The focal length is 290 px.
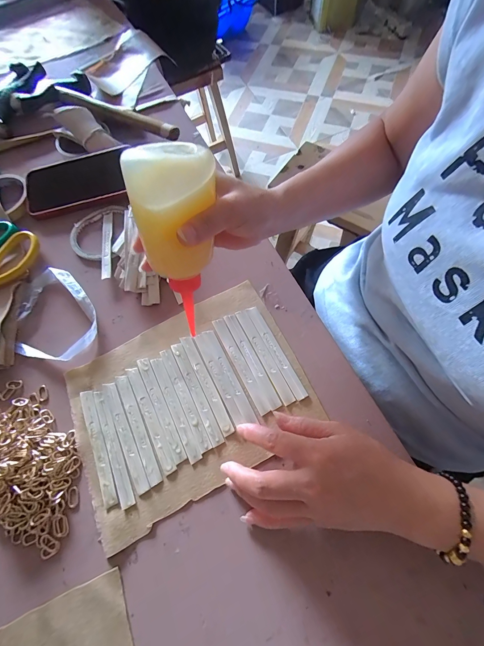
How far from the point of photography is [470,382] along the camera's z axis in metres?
0.219

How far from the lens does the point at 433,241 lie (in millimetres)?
219

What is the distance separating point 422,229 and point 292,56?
2.012 m

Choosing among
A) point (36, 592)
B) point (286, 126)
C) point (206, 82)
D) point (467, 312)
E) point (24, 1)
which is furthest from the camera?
point (286, 126)

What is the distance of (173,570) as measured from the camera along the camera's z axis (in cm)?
24.9

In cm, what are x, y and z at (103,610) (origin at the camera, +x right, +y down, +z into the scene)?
(-11.7, 24.2, 23.8)

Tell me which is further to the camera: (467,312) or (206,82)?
(206,82)

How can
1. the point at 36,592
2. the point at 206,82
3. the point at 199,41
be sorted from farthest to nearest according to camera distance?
the point at 206,82
the point at 199,41
the point at 36,592

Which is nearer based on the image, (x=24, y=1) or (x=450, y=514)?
(x=450, y=514)

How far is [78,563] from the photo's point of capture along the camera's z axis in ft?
0.827

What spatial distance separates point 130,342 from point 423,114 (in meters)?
0.373

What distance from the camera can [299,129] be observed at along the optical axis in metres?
1.427

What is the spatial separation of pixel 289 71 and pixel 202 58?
98.8cm

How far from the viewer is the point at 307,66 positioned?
160.6cm

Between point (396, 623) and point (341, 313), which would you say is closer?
point (396, 623)

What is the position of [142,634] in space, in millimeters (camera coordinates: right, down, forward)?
(-82, 255, 232)

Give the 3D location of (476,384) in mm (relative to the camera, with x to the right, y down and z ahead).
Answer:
(172, 45, 214)

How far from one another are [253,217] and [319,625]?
34.0cm

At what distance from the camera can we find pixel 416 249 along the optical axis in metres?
0.233

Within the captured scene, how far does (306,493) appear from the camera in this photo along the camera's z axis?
0.725 feet

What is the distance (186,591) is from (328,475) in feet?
0.529

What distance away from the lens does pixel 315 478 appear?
222mm

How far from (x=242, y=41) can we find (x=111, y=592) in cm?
234.2
